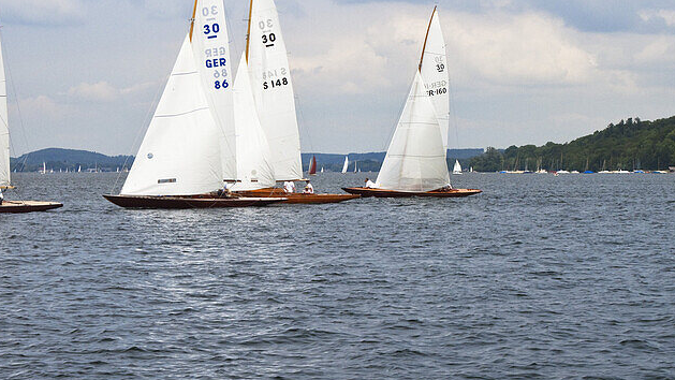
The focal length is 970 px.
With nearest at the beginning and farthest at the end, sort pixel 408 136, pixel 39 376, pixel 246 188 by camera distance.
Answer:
pixel 39 376 → pixel 246 188 → pixel 408 136

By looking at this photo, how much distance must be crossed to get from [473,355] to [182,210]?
43874 mm

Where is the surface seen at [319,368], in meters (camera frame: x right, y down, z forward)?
(-0.35, 3.52, 19.45)

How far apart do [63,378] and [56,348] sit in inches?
117

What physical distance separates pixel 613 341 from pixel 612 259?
63.6 feet

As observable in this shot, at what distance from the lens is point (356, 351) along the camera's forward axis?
21024 mm

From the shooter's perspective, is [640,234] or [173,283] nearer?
[173,283]

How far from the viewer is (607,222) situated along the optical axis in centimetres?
6640

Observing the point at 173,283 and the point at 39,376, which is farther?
the point at 173,283

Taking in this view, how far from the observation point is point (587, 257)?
4158 centimetres

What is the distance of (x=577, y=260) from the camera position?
4015cm

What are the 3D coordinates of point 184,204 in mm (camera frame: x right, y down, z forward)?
(-9196, 854, 59026)

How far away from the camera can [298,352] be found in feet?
69.0

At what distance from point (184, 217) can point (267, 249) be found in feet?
53.9

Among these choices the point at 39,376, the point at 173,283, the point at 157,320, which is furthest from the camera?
the point at 173,283

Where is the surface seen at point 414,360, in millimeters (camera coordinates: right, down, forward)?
(1596, 3495, 20177)

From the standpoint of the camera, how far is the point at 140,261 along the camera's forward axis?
38608 mm

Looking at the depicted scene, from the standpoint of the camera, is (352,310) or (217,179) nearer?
(352,310)

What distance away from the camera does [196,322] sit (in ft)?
82.2

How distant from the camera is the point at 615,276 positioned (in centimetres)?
3449

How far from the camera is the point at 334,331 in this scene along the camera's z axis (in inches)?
923

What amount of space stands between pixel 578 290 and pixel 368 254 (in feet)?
40.9

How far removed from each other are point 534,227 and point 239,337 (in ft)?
137
